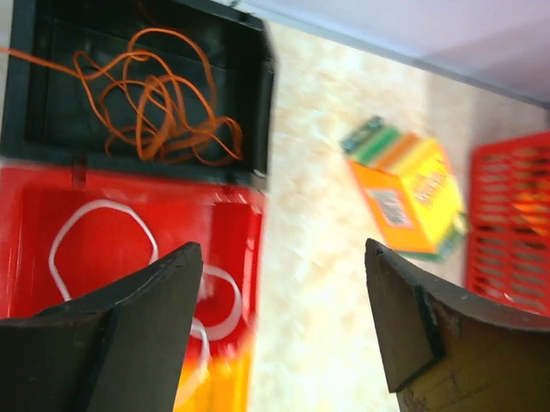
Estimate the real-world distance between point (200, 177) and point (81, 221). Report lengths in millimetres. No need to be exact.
~107mm
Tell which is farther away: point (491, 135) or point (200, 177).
point (491, 135)
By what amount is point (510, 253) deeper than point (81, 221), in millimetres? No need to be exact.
~196mm
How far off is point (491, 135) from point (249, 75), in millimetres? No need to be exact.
~444mm
